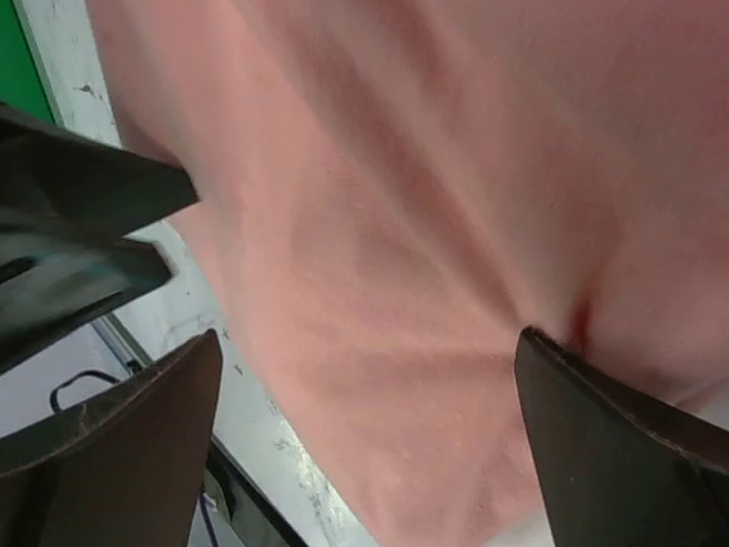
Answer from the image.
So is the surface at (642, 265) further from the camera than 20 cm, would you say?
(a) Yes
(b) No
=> b
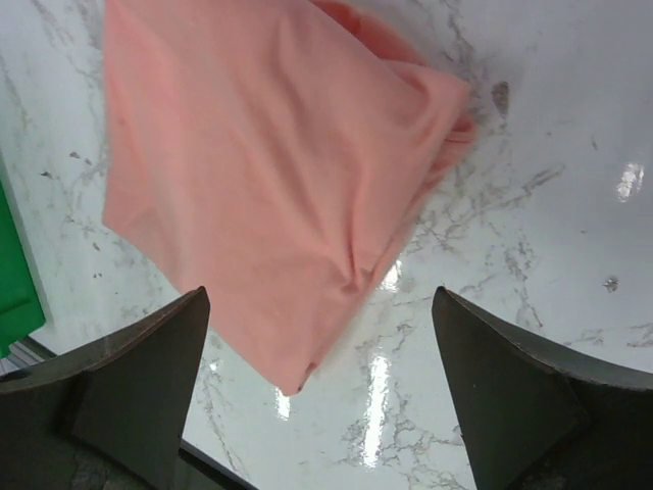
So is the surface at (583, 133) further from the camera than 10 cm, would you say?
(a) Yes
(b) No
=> a
